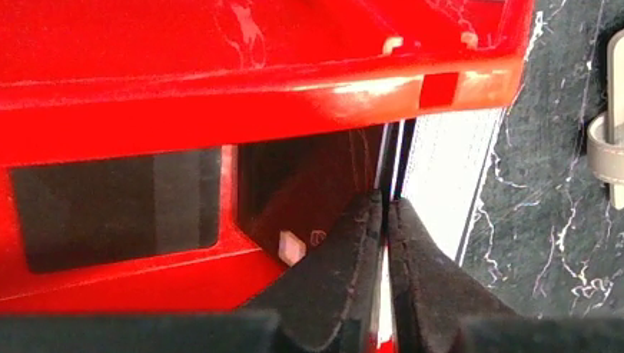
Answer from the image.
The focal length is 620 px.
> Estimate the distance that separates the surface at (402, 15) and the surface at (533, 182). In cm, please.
15.8
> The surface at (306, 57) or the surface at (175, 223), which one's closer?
surface at (306, 57)
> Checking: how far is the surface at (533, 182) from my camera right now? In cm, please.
25.4
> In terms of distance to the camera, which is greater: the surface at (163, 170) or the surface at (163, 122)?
surface at (163, 170)
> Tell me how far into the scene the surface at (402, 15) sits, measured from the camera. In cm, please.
12.0
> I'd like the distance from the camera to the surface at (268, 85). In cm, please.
9.3
